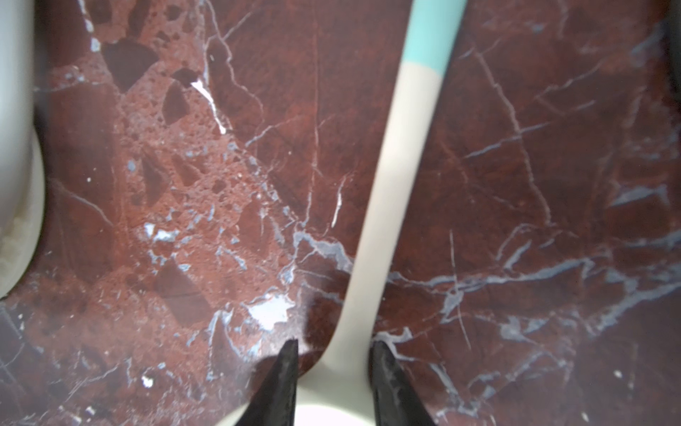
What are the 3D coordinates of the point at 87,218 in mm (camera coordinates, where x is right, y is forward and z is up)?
(-127, 124, -2)

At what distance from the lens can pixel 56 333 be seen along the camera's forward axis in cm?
13.1

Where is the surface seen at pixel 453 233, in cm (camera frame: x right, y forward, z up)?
(4.7, 9.2, -0.7)

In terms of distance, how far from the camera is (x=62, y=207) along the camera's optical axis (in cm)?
12.6

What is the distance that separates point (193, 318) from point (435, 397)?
0.11m

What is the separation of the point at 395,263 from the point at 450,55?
7.7 centimetres

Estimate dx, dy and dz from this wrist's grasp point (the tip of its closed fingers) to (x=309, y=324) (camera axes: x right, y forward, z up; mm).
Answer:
(-11, 9, 6)

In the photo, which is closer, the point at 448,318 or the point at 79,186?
the point at 448,318

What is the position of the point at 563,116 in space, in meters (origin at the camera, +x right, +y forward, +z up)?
(0.081, 0.084, 0.032)

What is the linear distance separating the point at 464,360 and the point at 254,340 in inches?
3.50

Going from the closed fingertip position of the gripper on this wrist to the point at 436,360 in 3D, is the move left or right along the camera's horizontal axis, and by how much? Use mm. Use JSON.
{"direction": "right", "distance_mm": 41}

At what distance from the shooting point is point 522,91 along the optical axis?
8.6 cm

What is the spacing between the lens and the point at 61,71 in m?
0.12

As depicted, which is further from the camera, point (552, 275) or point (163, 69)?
point (163, 69)

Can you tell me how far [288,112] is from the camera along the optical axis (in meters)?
0.10

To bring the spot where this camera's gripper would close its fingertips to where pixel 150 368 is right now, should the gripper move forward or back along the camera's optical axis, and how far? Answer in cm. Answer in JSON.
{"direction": "forward", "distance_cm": 2.5}

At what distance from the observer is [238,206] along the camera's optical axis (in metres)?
0.11

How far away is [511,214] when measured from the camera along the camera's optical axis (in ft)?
0.29

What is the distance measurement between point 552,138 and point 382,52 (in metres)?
0.07

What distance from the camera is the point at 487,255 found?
0.09 m

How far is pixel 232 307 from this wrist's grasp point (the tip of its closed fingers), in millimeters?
50

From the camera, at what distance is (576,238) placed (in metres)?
0.09

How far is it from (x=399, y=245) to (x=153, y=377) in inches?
5.36

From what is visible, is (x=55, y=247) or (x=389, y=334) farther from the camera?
(x=55, y=247)

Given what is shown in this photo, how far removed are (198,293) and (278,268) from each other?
4.3 centimetres
